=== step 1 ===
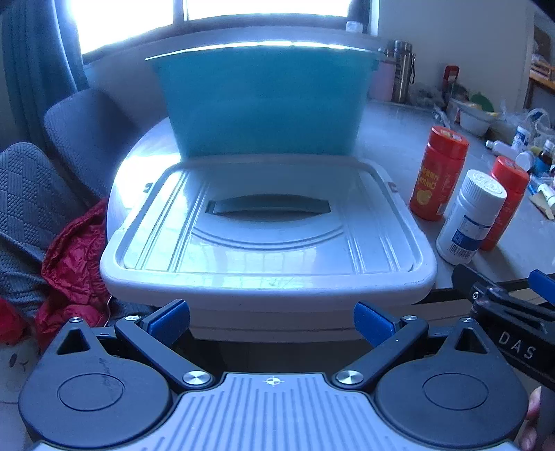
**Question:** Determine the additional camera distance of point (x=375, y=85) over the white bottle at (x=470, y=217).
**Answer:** about 52.3 cm

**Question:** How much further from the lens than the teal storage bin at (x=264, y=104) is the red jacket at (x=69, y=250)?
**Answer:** about 24.2 cm

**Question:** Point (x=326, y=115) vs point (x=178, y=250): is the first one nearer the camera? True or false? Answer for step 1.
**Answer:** false

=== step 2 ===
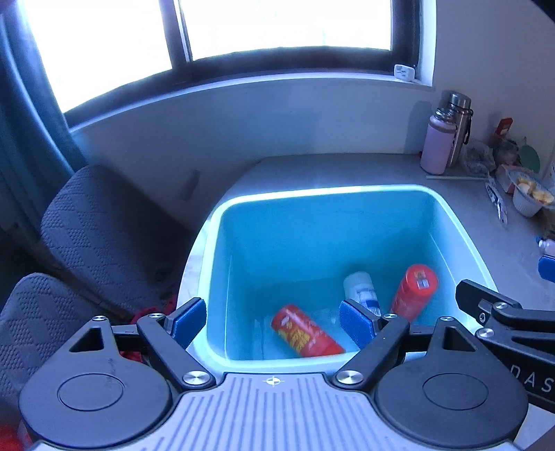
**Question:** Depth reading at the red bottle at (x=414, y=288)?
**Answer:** about 31.1 cm

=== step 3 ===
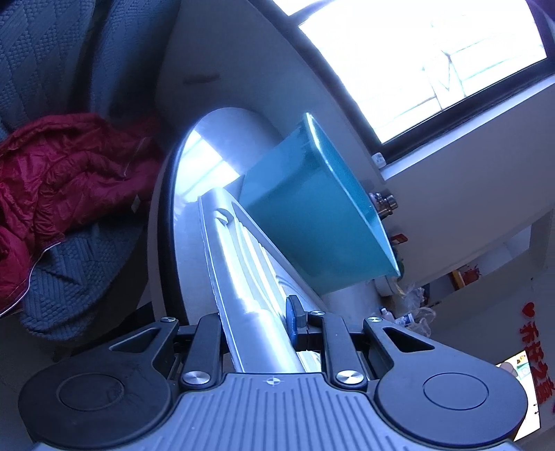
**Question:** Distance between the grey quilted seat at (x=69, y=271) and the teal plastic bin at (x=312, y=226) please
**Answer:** about 48.7 cm

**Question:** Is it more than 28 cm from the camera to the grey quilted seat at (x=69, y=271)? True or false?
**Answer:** true

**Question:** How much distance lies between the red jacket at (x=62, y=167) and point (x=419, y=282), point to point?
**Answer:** about 178.5 cm

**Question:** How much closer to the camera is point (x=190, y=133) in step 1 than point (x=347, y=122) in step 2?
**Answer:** 33.1 cm

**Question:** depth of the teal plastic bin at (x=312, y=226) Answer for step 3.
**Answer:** about 41.6 cm

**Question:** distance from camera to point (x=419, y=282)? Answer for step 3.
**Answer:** about 145.7 cm

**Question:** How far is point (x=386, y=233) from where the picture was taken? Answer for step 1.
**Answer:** about 25.7 cm

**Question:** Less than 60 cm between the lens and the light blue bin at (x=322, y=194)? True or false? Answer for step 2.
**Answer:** true

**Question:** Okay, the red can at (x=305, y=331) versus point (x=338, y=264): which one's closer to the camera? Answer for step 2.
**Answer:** the red can at (x=305, y=331)

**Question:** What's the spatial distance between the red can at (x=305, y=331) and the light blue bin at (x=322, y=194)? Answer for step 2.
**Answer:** about 18.8 cm

